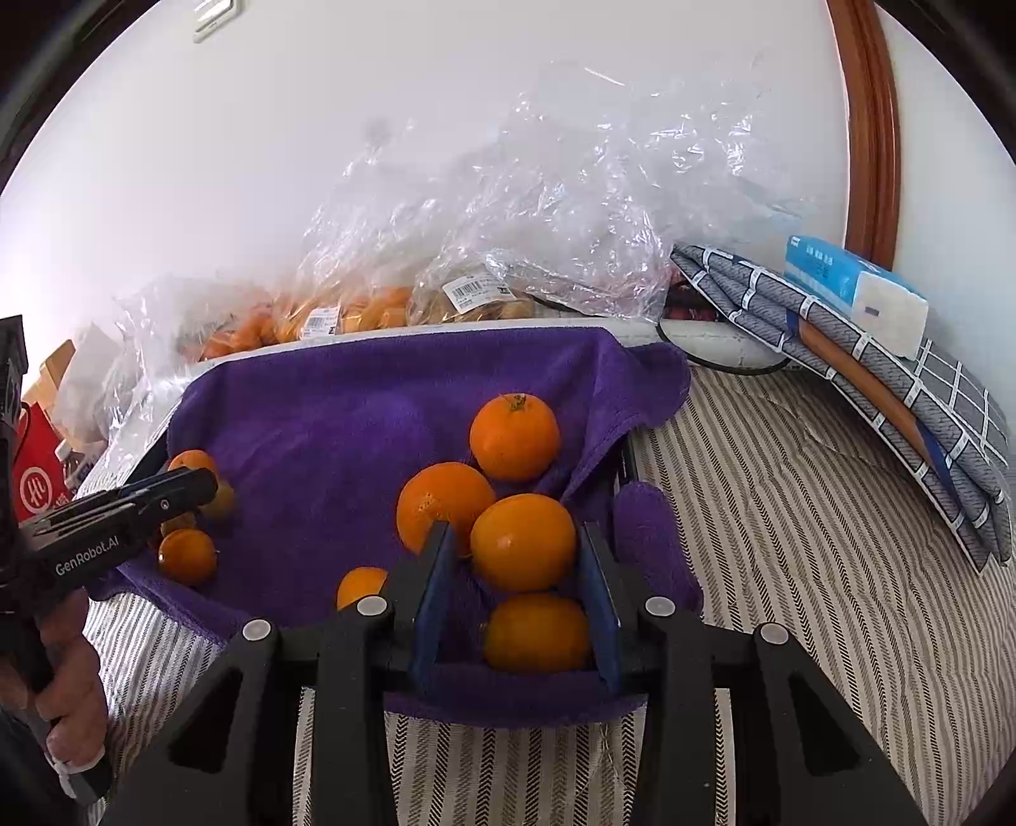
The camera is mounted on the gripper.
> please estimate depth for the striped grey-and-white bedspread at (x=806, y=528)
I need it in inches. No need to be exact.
About 6 inches from the camera.
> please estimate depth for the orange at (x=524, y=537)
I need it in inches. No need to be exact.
About 4 inches from the camera.
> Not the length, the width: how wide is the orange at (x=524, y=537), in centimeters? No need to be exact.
I'd say 3 centimeters.
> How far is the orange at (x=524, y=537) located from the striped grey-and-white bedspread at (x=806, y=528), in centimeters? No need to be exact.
~15 centimeters
